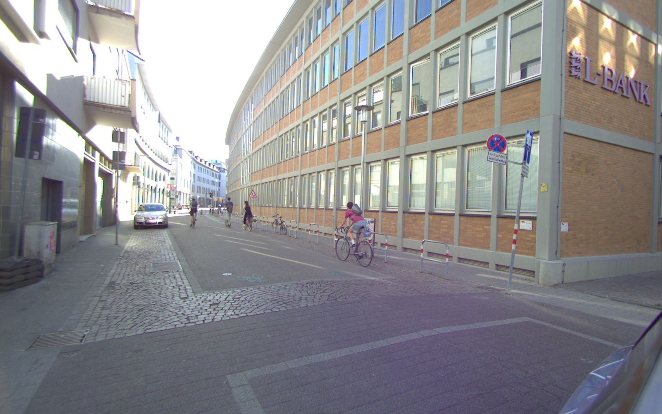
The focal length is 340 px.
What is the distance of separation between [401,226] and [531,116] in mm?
5468

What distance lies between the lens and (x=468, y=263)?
9.79 metres

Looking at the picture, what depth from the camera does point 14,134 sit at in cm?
609

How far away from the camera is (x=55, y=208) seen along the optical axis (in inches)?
368

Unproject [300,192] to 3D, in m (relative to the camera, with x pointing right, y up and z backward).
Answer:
(-1.63, 0.62, -21.47)

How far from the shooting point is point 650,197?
10095mm

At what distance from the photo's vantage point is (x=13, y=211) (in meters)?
6.16

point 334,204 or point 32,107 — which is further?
point 334,204

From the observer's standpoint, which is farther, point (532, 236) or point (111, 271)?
point (532, 236)

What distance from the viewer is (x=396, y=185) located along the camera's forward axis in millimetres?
13064

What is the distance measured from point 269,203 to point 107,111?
17322 millimetres

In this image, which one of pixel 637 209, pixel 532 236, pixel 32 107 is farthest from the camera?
pixel 637 209

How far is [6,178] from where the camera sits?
6.03m

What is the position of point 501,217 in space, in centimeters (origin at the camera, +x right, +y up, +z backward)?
(458, -35, -897)

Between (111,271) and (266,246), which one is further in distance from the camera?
(266,246)

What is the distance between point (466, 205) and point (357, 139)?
6.67 metres

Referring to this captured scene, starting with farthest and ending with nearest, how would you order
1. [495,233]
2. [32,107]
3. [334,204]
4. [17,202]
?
[334,204]
[495,233]
[32,107]
[17,202]

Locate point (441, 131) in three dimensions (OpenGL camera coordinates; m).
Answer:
(3.66, 2.19, -10.93)

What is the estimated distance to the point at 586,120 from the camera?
334 inches

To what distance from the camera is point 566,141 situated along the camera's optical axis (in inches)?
320

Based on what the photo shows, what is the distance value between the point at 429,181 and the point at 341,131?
22.2 ft

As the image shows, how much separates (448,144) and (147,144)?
48.9 metres

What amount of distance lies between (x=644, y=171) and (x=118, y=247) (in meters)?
16.3
